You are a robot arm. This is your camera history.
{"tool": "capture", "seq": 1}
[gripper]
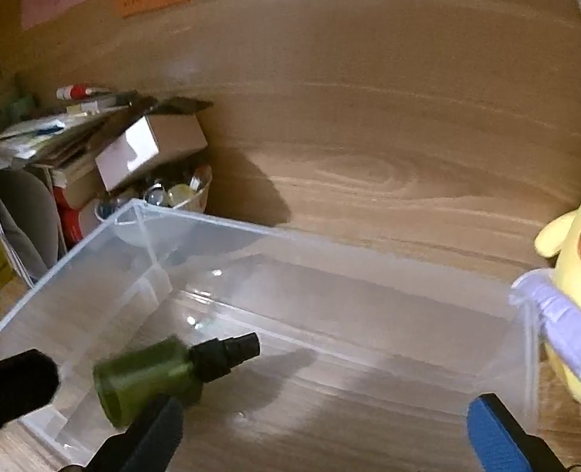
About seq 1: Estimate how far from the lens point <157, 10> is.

roughly 271 mm

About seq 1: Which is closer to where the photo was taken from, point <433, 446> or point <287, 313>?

point <433, 446>

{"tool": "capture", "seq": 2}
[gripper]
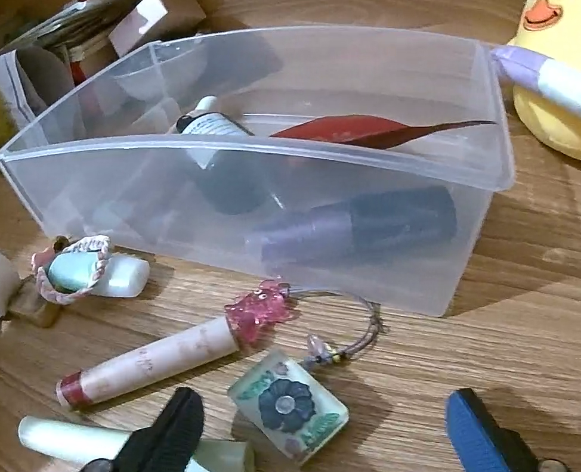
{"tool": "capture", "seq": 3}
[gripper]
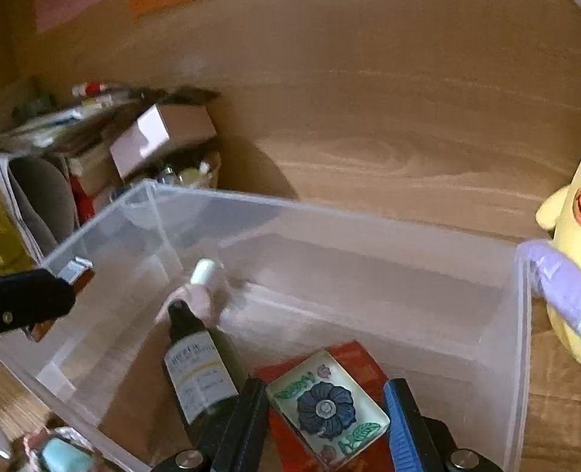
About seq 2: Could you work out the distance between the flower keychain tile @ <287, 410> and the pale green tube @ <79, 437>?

roughly 83 mm

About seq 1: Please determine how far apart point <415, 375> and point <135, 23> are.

roughly 375 mm

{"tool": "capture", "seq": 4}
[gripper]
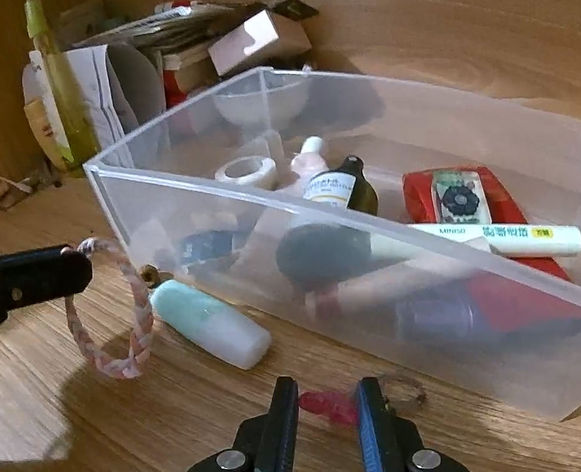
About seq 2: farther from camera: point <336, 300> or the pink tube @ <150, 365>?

point <336, 300>

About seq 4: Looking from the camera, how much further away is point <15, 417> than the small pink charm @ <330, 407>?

roughly 22 mm

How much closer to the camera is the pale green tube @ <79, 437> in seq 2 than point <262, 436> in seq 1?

71 mm

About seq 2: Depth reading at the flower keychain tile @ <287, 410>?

roughly 109 mm

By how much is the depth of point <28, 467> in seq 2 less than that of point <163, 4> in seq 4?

266 mm

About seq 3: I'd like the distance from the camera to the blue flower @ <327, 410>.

roughly 103 mm

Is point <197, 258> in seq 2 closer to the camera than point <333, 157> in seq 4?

yes

